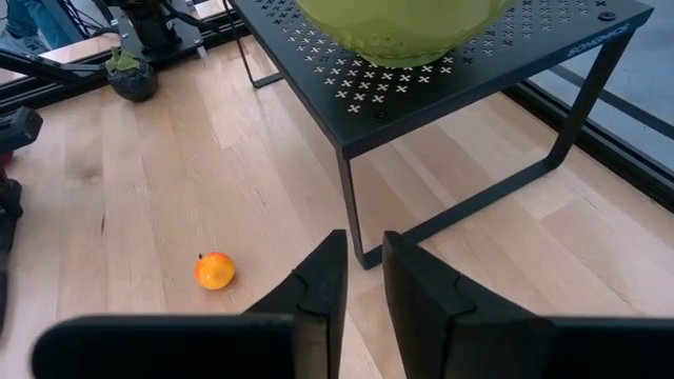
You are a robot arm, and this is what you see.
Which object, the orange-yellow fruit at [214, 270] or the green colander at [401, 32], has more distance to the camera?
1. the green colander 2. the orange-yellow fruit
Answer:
2.
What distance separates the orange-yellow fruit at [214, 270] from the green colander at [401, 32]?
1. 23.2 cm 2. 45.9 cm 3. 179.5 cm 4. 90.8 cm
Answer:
1.
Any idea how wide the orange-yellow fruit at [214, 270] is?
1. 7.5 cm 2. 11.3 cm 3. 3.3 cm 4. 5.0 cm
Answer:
3.
